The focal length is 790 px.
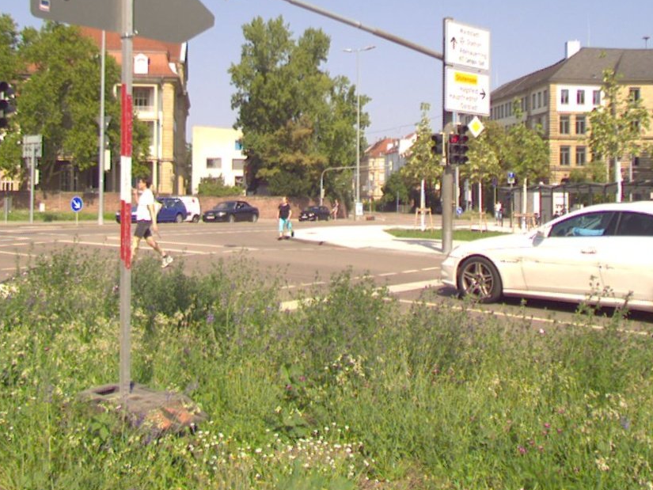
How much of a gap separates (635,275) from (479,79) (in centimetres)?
1311

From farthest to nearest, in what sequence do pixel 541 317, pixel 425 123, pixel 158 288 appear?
pixel 425 123 > pixel 541 317 > pixel 158 288

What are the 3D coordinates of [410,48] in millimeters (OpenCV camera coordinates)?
(2132, -4877, 20017)

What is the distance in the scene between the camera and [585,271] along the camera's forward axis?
32.6 feet

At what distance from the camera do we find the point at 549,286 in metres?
10.3

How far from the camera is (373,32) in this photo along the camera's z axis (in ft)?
61.4

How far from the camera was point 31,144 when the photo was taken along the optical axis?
4618 centimetres

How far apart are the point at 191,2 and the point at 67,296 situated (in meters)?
3.48

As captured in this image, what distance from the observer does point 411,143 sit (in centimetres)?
3696

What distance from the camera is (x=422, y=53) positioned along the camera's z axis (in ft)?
67.2

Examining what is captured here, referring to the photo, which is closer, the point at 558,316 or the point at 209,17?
the point at 209,17

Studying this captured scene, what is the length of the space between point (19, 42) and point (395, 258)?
6467 cm

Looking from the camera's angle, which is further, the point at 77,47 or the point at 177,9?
the point at 77,47

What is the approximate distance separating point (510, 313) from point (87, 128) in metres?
66.7

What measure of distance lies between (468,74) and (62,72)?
5610 centimetres

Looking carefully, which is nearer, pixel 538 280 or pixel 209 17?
pixel 209 17

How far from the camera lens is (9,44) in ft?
238

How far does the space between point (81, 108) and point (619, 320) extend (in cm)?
6704

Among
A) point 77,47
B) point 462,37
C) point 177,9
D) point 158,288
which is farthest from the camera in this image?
point 77,47

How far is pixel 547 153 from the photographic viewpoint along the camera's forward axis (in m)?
31.0

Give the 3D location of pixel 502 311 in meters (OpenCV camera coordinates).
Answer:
(2.28, 0.82, 10.57)

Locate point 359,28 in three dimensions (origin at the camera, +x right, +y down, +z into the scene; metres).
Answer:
(0.77, -4.95, 18.26)

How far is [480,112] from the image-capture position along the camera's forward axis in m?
21.8
